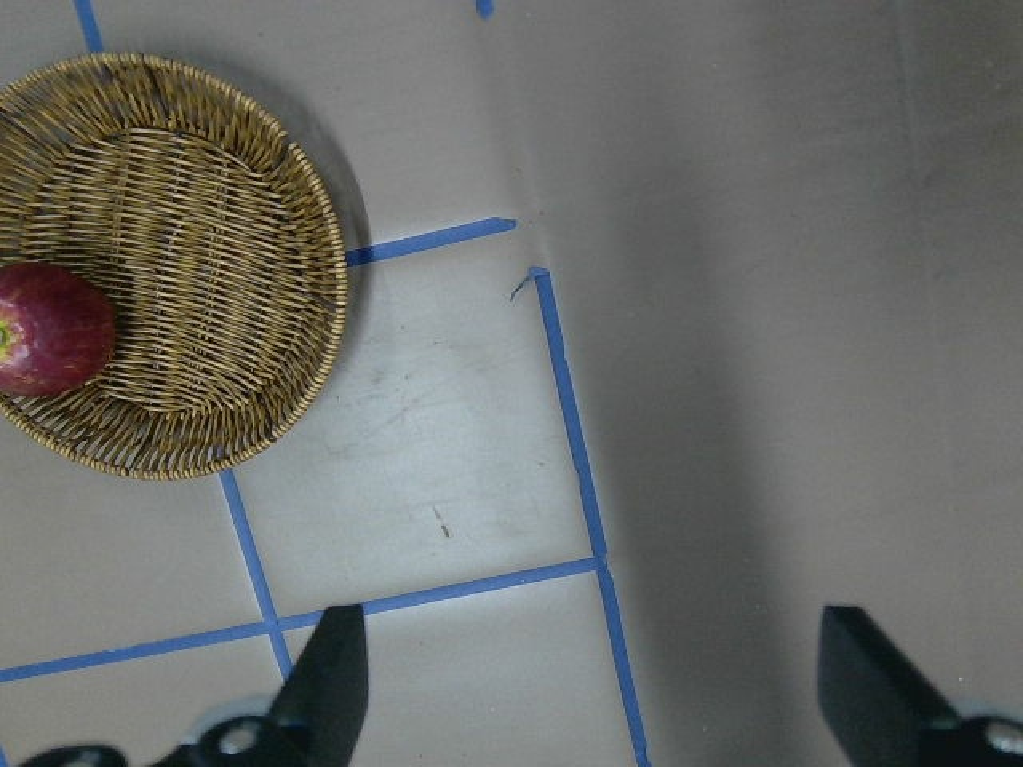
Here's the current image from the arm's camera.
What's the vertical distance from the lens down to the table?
about 47.6 centimetres

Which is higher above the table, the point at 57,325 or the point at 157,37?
the point at 57,325

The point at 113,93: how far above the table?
about 2.1 centimetres

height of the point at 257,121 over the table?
about 3.5 centimetres

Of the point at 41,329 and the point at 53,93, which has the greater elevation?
the point at 41,329

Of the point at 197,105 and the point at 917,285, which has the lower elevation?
the point at 917,285

